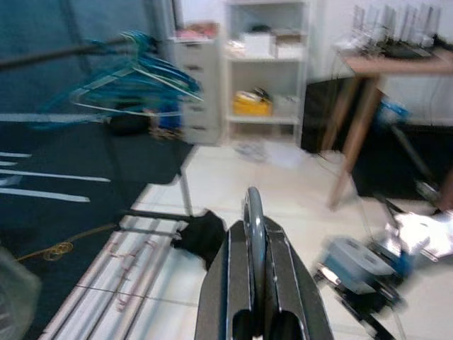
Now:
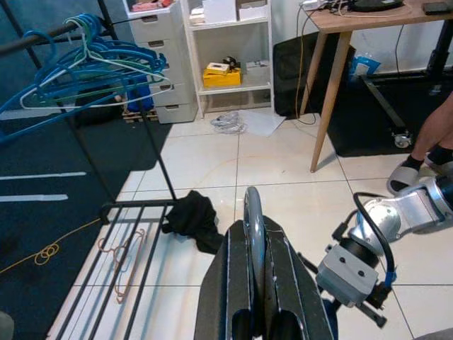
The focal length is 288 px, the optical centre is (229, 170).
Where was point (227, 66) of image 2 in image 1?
[259, 98]
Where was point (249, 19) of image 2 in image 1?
[286, 57]
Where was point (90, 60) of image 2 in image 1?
[136, 72]
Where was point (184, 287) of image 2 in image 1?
[187, 305]
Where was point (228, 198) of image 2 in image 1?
hidden
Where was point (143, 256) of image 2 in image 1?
[151, 267]
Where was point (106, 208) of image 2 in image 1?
[120, 215]
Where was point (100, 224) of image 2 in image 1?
[112, 229]
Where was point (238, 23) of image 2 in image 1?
[275, 59]
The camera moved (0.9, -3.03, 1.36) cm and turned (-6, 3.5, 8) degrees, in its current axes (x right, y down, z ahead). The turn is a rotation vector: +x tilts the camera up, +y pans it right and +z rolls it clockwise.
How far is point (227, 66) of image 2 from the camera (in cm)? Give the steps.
In image 1: (259, 98)
Lens distortion: small
With the camera's turn undone = (259, 98) rotated by (6, -3.5, -8) degrees = (229, 63)
Parallax in y = 63 - 66 = -3 px, too small to triangulate
Estimated depth ≈ 195.2 cm
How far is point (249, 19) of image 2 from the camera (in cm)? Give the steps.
In image 1: (286, 57)
Lens distortion: small
With the camera's turn undone = (286, 57) rotated by (6, -3.5, -8) degrees = (251, 16)
Parallax in y = 16 - 19 = -3 px, too small to triangulate
Estimated depth ≈ 169.4 cm
